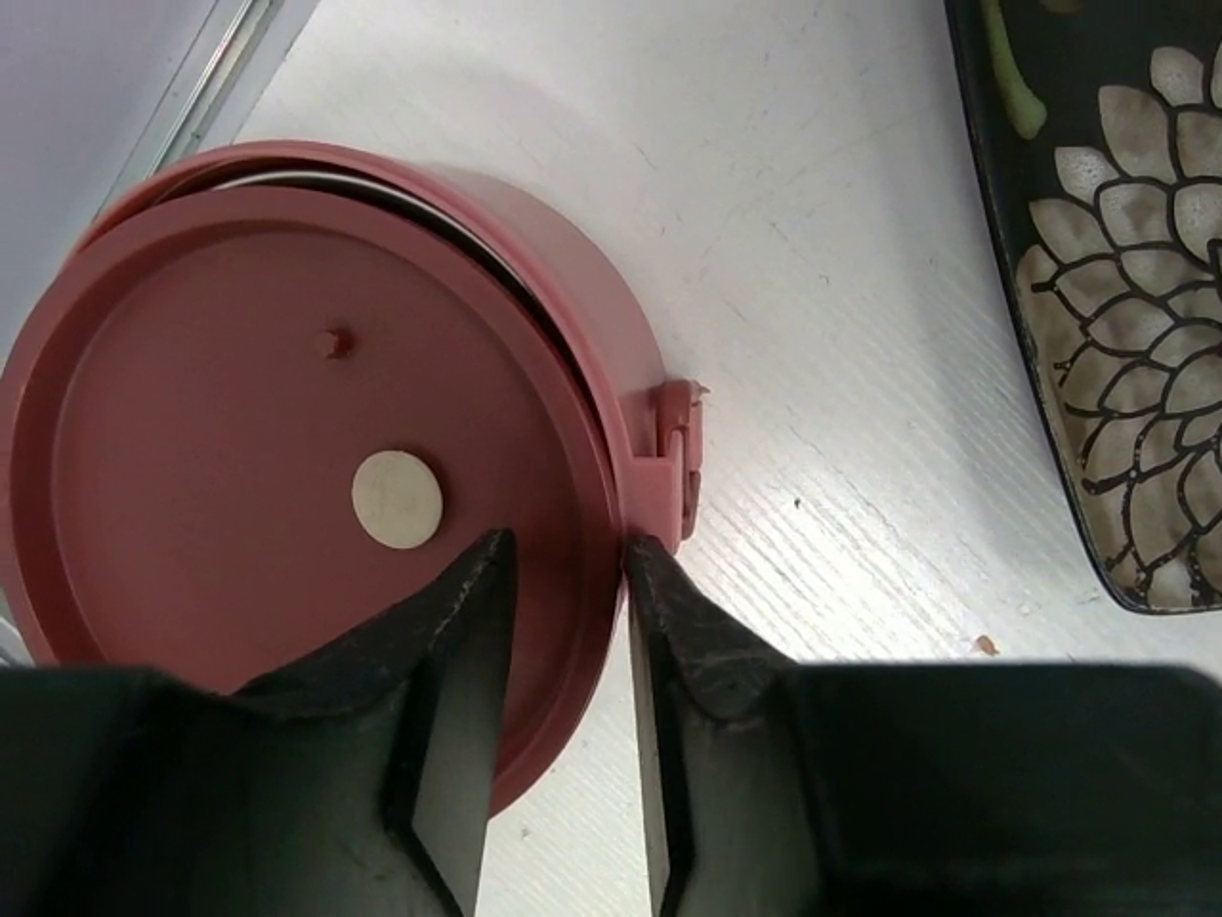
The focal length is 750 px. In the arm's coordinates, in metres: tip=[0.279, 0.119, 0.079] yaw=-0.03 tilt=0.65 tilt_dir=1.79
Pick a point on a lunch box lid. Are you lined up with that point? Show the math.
Lunch box lid: at (212, 383)
Where the gripper would land, going straight down: (573, 543)
Error right in the picture ≈ -0.086 m
Error up in the picture ≈ 0.029 m
Picture right, in the arm's axes = (cos(yaw), sin(yaw)) = (cos(-0.03), sin(-0.03)) = (1.000, -0.030)
Picture up, in the arm's axes = (-sin(yaw), cos(yaw)) = (0.030, 1.000)
Move = error right · picture right + error up · picture up = -0.086 · (1.000, -0.030) + 0.029 · (0.030, 1.000) = (-0.085, 0.032) m
Goal = tip + move = (0.279, 0.119) + (-0.085, 0.032) = (0.194, 0.151) m
Distance to move = √((-0.085)² + 0.032²) = 0.091 m
Lined up (within 0.02 m)? 0.091 ≥ 0.02, so no
